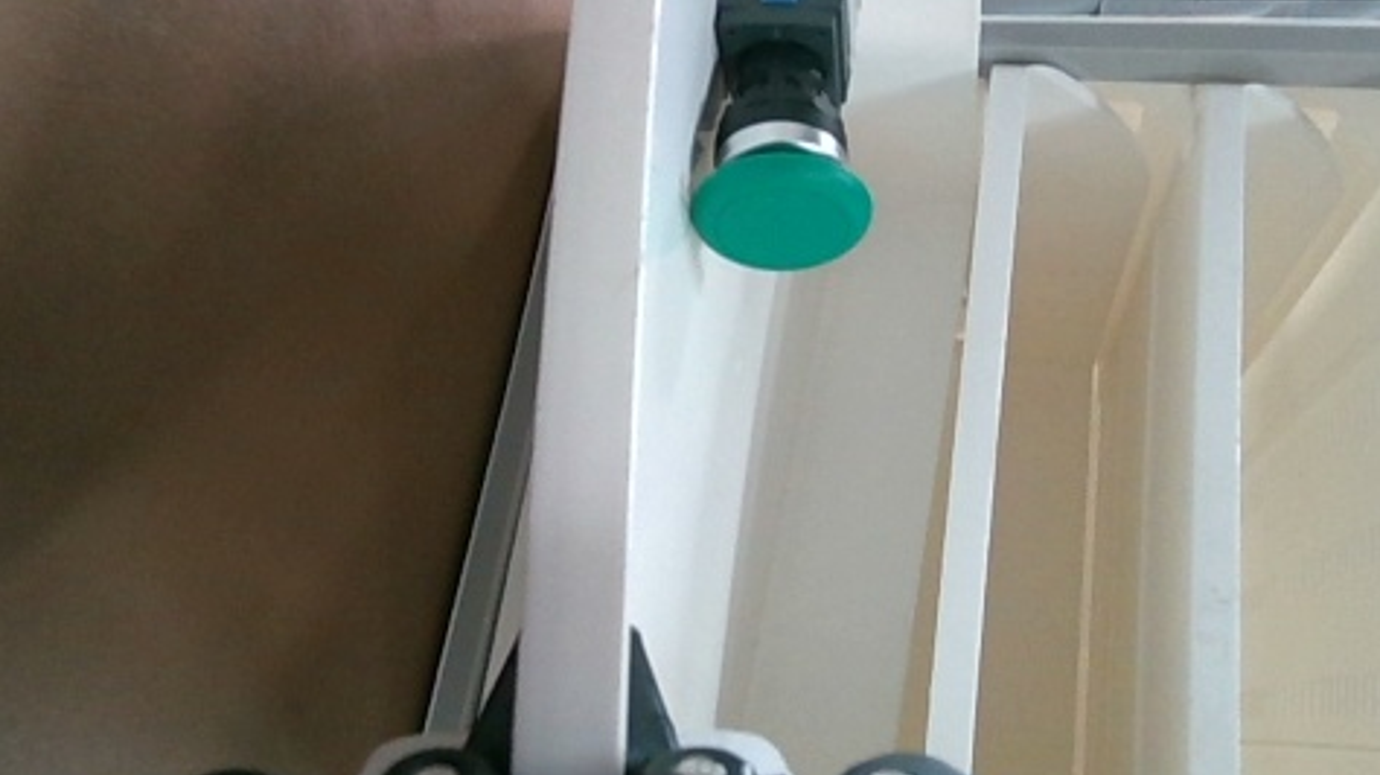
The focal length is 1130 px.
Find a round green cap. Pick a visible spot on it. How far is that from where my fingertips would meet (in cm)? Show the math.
Where the fingertips would meet: pixel (584, 687), depth: about 16.4 cm
Round green cap: pixel (778, 211), depth: about 23.5 cm
Ahead = object depth - fingertip depth = 23.5 - 16.4 = 7.1 cm
Right of the fingertips: about 3.6 cm
Down from the fingertips: about -7.2 cm
Total distance = sqrt(ahead^2 + right^2 + down^2) = sqrt(7.1^2 + 3.6^2 + (-7.2)^2) = 10.7 cm
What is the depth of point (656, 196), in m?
0.227
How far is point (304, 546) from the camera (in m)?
0.269
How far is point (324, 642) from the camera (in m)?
0.282
